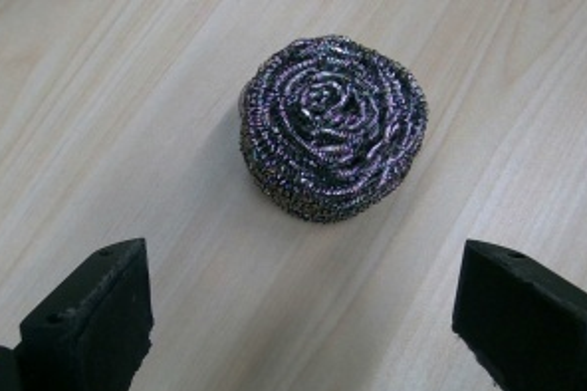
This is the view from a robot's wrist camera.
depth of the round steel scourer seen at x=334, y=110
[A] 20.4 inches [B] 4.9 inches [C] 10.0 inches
[B]
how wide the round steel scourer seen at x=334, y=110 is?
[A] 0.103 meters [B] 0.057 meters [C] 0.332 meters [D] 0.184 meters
[B]
